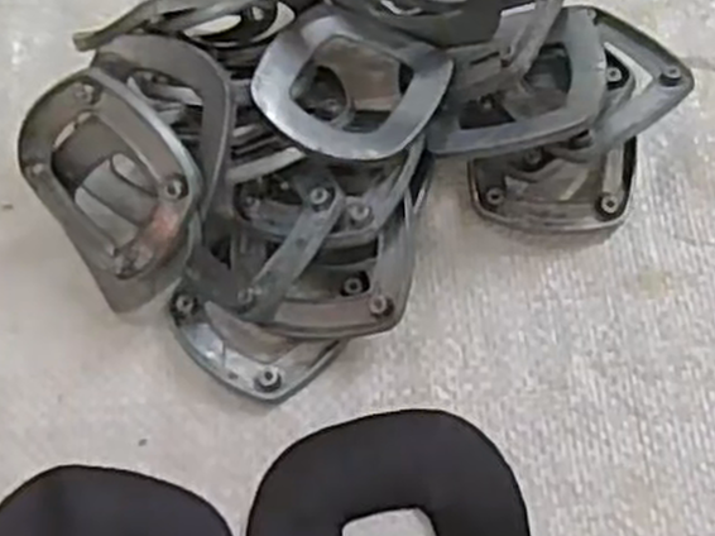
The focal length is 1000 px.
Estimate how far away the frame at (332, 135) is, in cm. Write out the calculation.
Edges: (262, 55), (429, 121)
True size: about 5.9 cm
Size in pixels = sqrt((429 - 262)^2 + (121 - 55)^2) = 180 px
Depth = focal length * true size / size in pixels = 1000 * 5.9 / 180 = 32.8 cm
